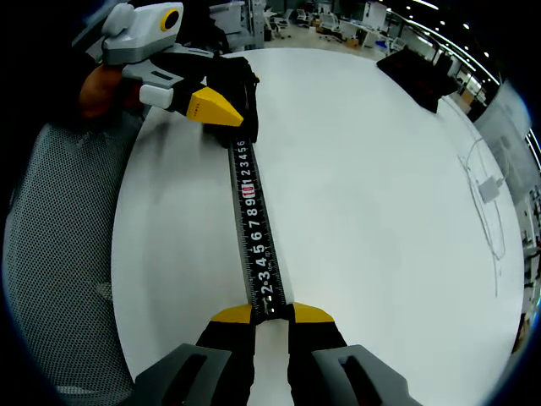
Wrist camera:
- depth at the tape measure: 119 mm
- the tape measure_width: 24 mm
